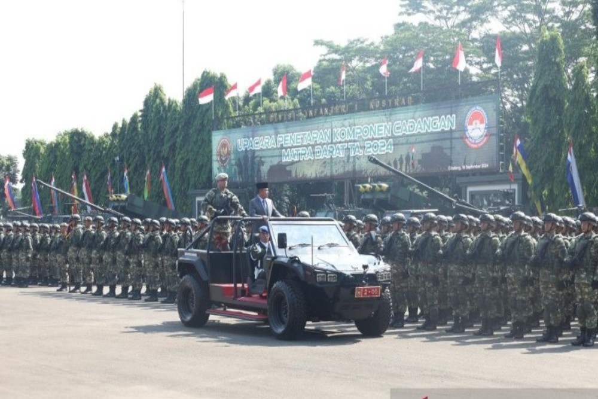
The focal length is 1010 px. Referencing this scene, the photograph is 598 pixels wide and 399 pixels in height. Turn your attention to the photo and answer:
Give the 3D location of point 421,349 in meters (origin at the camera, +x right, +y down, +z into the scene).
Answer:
(1.59, 1.95, 13.16)

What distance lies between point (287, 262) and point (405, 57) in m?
44.8

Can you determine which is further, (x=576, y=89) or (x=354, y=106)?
(x=354, y=106)

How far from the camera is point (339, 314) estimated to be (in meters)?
13.8

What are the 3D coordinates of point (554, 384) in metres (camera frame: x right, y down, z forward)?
(2.56, 1.85, 10.13)

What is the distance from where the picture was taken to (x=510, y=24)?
54312 millimetres

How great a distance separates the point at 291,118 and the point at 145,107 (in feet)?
53.1

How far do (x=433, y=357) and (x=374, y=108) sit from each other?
2826 centimetres

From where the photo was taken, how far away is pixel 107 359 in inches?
472

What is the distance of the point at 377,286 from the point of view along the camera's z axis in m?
14.0

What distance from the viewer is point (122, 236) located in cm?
2431

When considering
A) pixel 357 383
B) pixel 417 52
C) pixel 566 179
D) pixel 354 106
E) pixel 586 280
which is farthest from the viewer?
pixel 417 52

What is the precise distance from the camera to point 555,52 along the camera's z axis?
32438mm

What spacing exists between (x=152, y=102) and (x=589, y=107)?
31428 millimetres

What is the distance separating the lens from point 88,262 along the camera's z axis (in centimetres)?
2559

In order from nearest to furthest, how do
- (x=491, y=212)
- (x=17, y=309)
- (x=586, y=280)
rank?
(x=586, y=280) < (x=17, y=309) < (x=491, y=212)

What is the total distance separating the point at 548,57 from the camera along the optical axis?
32.5 meters

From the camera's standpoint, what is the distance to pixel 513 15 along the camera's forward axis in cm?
5406

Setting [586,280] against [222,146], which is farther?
[222,146]

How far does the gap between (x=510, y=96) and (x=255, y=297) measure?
40.5 meters

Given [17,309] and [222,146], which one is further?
[222,146]

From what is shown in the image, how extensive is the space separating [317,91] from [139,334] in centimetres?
4688

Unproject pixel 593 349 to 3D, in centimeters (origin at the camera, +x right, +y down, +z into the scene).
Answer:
(389, 198, 1336)
